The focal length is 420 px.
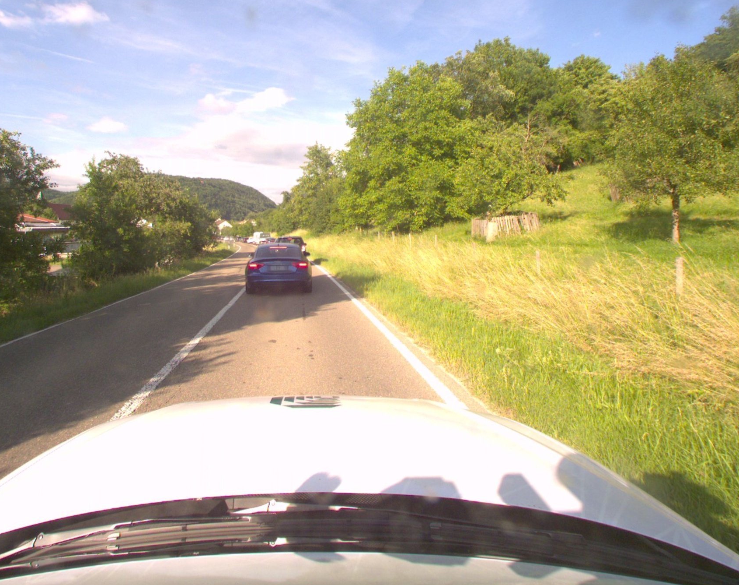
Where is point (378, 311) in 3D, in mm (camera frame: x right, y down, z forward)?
(105, 365, 8929)

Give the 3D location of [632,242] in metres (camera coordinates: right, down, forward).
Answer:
(7.95, -1.63, 14.57)

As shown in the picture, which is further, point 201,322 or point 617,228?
point 617,228

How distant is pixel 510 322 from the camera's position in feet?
22.0

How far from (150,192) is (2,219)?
1914cm

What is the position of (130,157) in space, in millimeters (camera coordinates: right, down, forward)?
(-17612, -9620, 27943)

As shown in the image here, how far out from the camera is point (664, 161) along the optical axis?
11941 millimetres

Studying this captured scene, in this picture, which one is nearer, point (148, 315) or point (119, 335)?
point (119, 335)

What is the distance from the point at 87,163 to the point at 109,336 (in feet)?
43.0

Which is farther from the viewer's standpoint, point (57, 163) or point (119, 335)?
point (57, 163)

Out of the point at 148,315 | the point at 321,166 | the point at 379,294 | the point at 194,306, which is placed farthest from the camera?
the point at 321,166

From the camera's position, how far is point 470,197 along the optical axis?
22.7 meters

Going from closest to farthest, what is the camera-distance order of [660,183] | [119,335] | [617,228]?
[119,335] → [660,183] → [617,228]

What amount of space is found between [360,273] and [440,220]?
13.9 m

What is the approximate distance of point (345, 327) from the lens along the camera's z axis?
7.32m

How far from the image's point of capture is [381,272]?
14.9 meters

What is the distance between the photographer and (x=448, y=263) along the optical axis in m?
12.9

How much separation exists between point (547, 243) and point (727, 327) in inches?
461

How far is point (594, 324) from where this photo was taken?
20.3 feet

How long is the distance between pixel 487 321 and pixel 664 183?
8081 millimetres

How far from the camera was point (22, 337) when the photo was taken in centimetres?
619

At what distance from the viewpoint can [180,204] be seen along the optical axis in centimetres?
2713

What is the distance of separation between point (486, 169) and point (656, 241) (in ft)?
28.4
